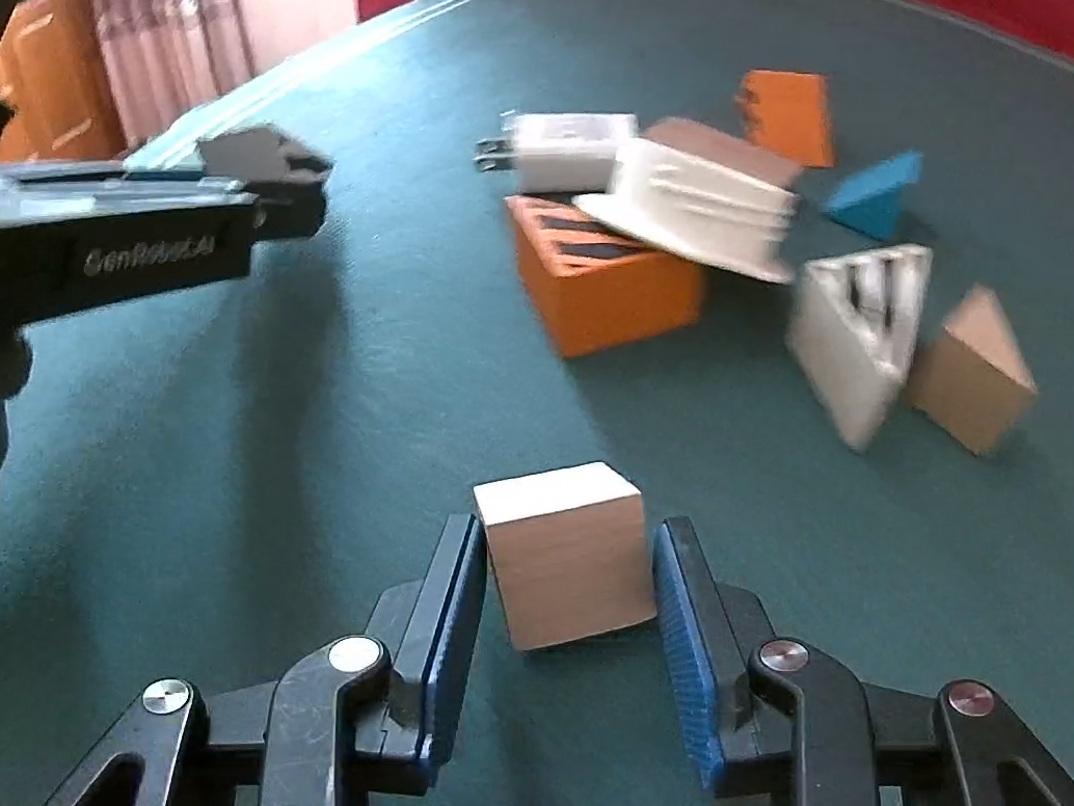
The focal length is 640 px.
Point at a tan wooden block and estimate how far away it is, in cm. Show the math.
Position in the image: (569, 556)
Edge pixels: (492, 571), (649, 536)
Span in pixels = sqrt((649 - 492)^2 + (571 - 536)^2) = 161 px
Real span: about 3.0 cm
Distance from the camera = focal length * real span / span in pixels = 640 * 3.0 / 161 = 11.9 cm
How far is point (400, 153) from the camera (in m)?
0.259
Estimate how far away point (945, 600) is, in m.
0.121
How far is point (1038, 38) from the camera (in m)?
0.400
